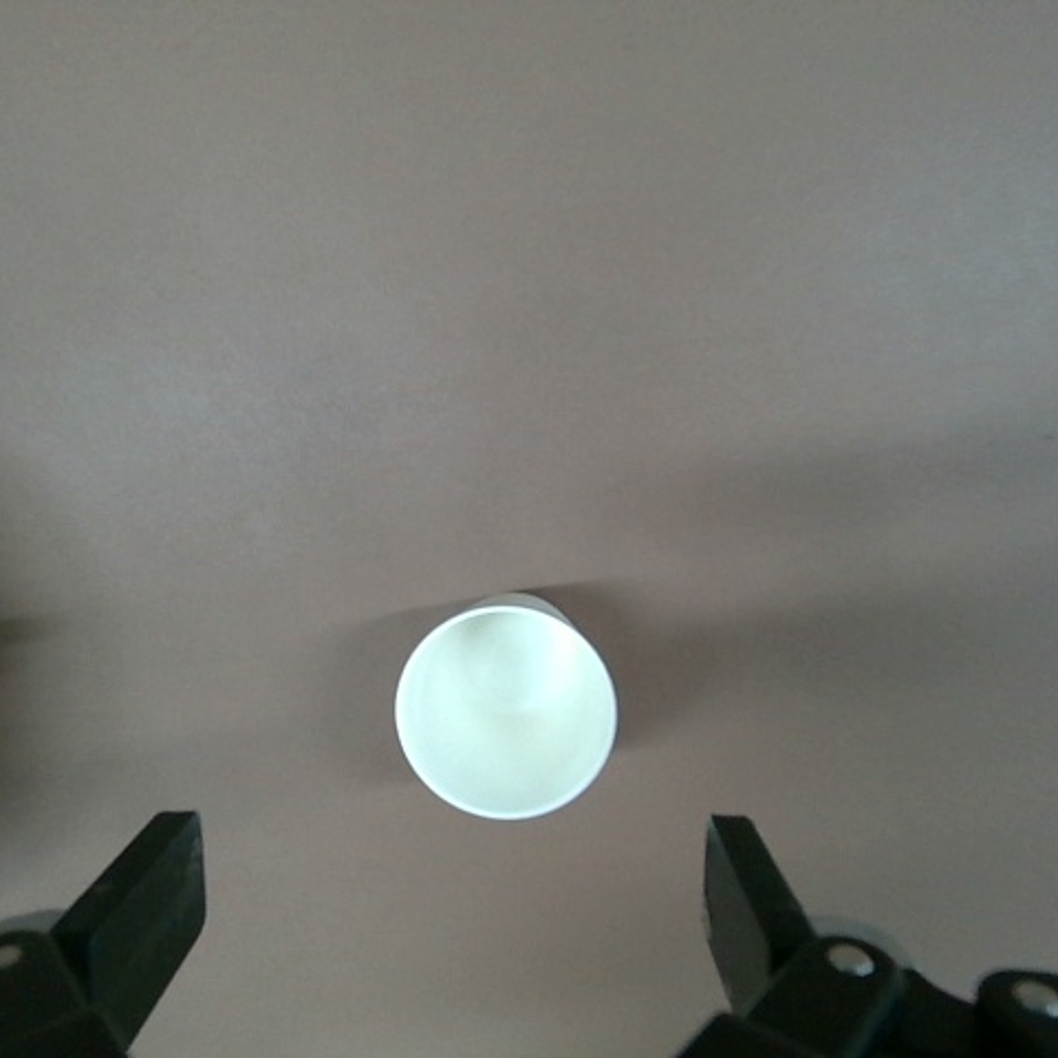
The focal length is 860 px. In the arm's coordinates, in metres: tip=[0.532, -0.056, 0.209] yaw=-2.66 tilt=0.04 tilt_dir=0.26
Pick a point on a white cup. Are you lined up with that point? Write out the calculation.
White cup: pixel (508, 704)
Spot straight below the gripper: (503, 643)
Error right in the picture: about 0.002 m
Error up in the picture: about -0.027 m
Picture right, in the arm's axes = (cos(yaw), sin(yaw)) = (cos(-2.66), sin(-2.66)) = (-0.886, -0.463)
Picture up, in the arm's axes = (-sin(yaw), cos(yaw)) = (0.463, -0.886)
Move = error right * picture right + error up * picture up = 0.002 * (-0.886, -0.463) + (-0.027) * (0.463, -0.886) = (-0.014, 0.023) m
New position = tip + move = (0.532, -0.056) + (-0.014, 0.023) = (0.518, -0.033) m
Distance to move = sqrt((-0.014)^2 + 0.023^2) = 0.027 m
Lined up (within 0.02 m)? 0.027 >= 0.02, so no
